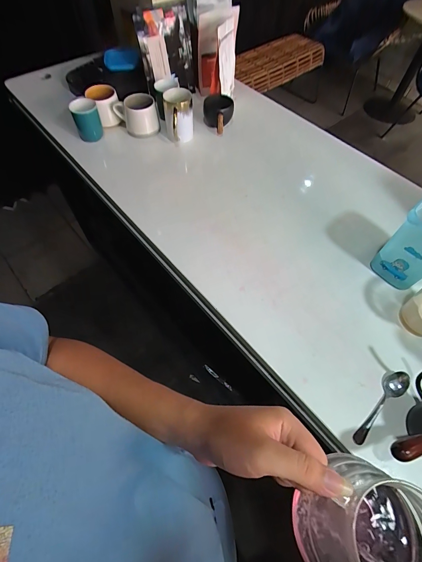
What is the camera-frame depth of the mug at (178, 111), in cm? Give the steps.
Opposite edges: (177, 87), (180, 142)
Physical size parallel to the image plane ≈ 14.1 cm
Apparent size = √((180 − 177)² + (142 − 87)²) = 55 px
Focal length ≈ 290 px
Depth = focal length × physical size / apparent size = 290 × 14.1 / 55 = 74.3 cm
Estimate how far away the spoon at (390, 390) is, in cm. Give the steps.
Opposite edges: (406, 372), (352, 438)
Physical size parallel to the image plane ≈ 12.9 cm
Apparent size = √((406 − 352)² + (438 − 372)²) = 85 px
Depth = focal length × physical size / apparent size = 290 × 12.9 / 85 = 44.0 cm
